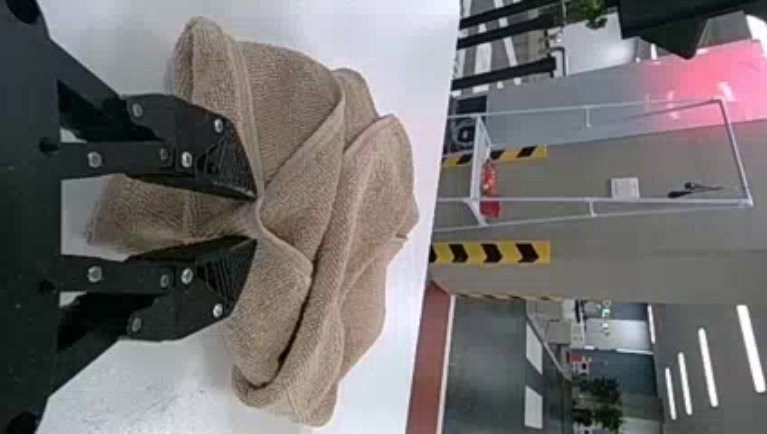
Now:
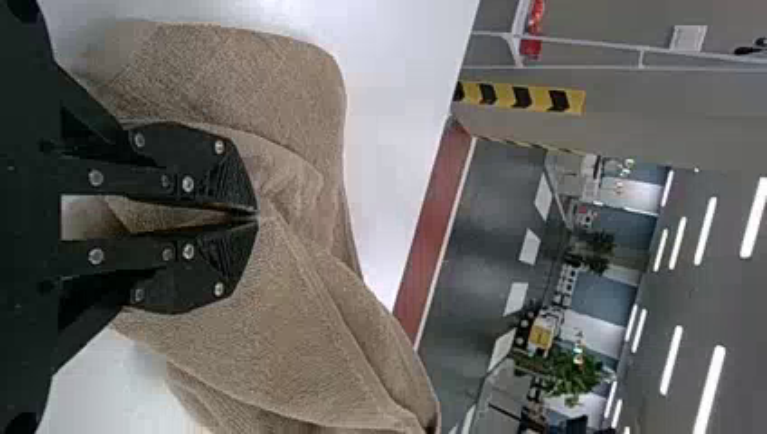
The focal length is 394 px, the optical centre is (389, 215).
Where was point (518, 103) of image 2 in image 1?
[489, 259]
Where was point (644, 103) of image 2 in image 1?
[607, 247]
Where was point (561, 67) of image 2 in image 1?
[522, 222]
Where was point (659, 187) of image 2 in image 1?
[643, 323]
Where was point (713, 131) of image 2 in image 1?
[679, 265]
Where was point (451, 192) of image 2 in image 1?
[438, 356]
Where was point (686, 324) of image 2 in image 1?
out of view
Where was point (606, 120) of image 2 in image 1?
[577, 265]
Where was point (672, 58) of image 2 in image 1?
[618, 205]
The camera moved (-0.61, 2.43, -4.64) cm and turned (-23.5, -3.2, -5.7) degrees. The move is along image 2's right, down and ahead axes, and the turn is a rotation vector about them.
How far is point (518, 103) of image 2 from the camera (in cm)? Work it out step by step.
Match in image 1: (489, 259)
Lens distortion: small
Without the rotation = (489, 259) rotated by (23.5, 3.2, 5.7) degrees = (520, 105)
Disparity in x = 520 - 518 = 2 px, too small to triangulate
Estimated depth ≈ 214.5 cm
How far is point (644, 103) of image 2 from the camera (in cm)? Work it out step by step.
Match in image 1: (607, 247)
Lens distortion: small
Without the rotation = (607, 247) rotated by (23.5, 3.2, 5.7) degrees = (651, 104)
Disparity in x = 651 - 644 = 7 px, too small to triangulate
Estimated depth ≈ 181.9 cm
